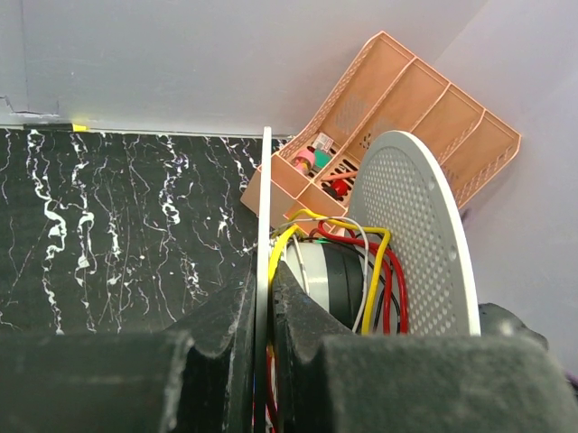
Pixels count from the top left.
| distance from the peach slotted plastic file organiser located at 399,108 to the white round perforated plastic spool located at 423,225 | 0.710m |
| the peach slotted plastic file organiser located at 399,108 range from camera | 0.802m |
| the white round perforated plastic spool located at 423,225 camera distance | 0.151m |
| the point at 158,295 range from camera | 0.544m |
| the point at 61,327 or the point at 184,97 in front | The point at 61,327 |
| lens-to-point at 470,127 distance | 0.749m |
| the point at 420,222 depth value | 0.153m |
